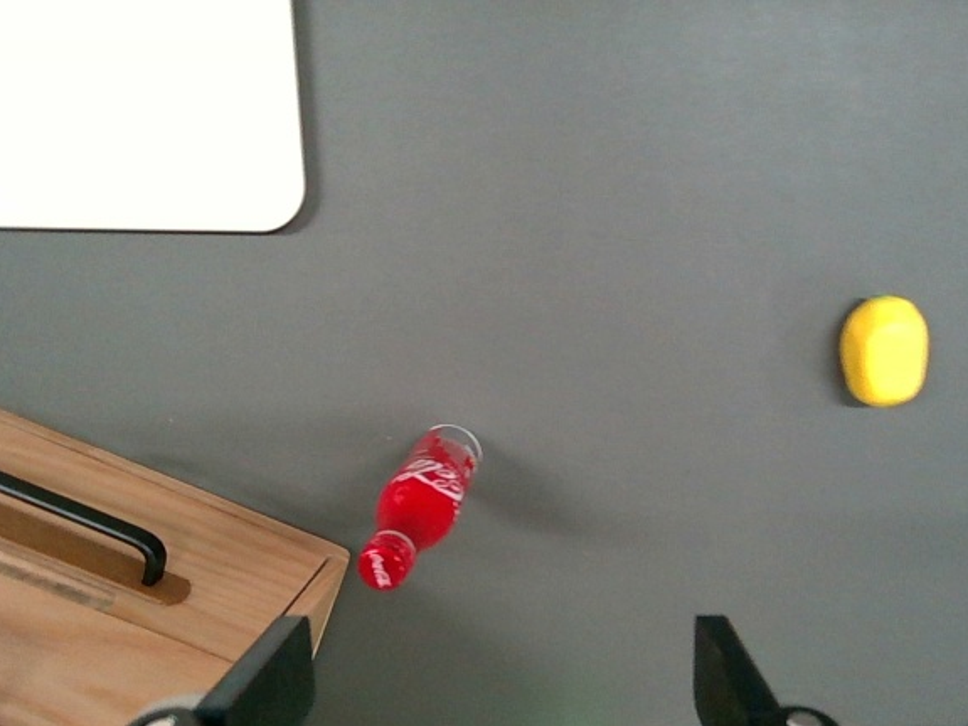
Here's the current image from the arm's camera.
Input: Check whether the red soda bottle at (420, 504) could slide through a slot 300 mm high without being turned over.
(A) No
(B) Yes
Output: B
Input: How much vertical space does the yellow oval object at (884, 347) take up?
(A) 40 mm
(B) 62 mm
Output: A
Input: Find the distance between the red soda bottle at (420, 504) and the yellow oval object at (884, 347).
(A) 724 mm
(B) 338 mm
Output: B
